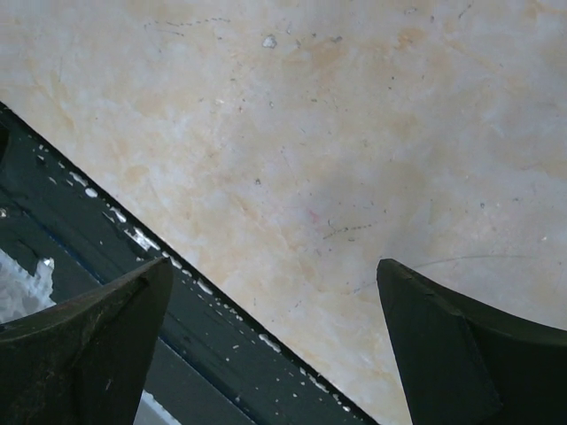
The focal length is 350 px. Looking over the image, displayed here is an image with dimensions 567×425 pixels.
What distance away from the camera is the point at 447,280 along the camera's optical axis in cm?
21.0

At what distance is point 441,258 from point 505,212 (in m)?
0.043

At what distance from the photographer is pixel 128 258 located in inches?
11.13

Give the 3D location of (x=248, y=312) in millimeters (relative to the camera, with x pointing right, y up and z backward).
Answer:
(-26, -72, -257)

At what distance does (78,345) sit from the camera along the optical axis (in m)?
0.079

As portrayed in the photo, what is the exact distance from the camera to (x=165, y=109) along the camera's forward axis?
9.95 inches

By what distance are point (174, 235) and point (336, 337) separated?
14.1 cm

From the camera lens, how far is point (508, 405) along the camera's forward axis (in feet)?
0.220

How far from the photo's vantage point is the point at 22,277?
321 mm

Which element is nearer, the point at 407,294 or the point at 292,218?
the point at 407,294

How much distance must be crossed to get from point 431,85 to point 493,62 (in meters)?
0.032

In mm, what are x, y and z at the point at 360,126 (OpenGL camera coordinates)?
(47, 55, -212)

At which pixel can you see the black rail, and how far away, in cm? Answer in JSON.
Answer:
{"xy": [61, 221], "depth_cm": 29.8}

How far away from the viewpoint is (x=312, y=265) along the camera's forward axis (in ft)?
0.773

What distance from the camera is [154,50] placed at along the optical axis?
24.8 cm

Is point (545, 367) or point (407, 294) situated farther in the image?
point (407, 294)

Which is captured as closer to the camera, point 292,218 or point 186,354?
point 292,218

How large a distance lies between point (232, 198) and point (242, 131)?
0.047 meters
